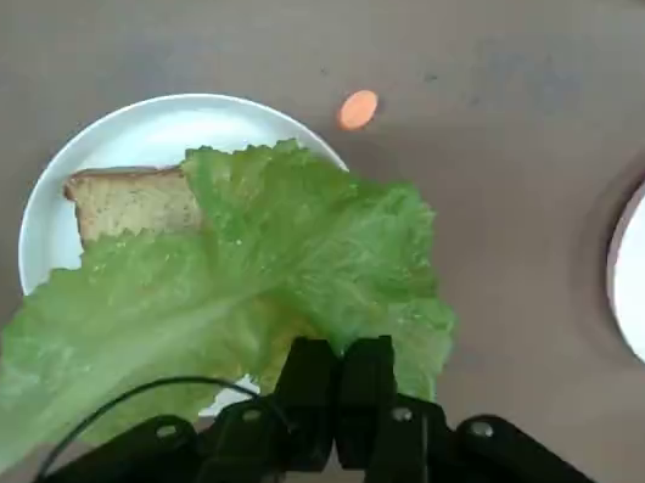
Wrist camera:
what length is the small orange crumb near <359, 110>
Roughly is fine. Write numbers in words.
Answer:
Three centimetres.
Judging by the image, how wide do you think the small orange crumb near <359, 110> is? Roughly is fine. Write numbers in words.
Answer:
Two centimetres.
As seen in the photo, which lies farther from the camera: the bread near <118, 198> or the green lettuce leaf near <218, 308>?
Answer:
The bread.
What's the distance between the green lettuce leaf near <218, 308> and the small orange crumb near <359, 110>? Roughly is fine. Write numbers in words.
Answer:
Sixteen centimetres.
Estimate depth: the small orange crumb near <359, 110>. Roughly is fine. Write numbers in words.
Answer:
Twenty-seven centimetres.
